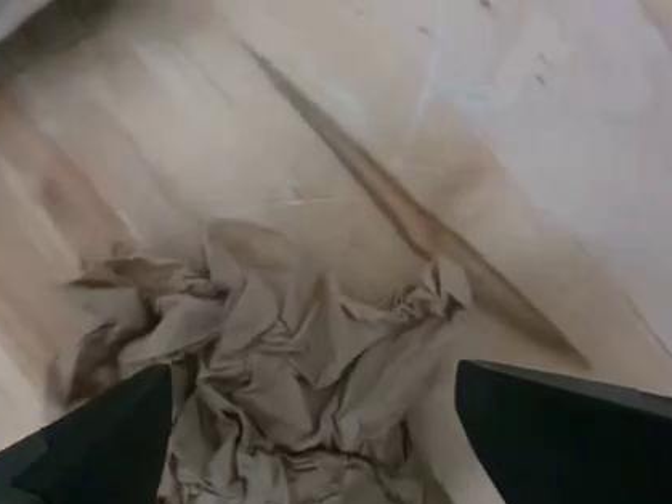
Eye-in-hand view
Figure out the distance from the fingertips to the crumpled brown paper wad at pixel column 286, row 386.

6 mm

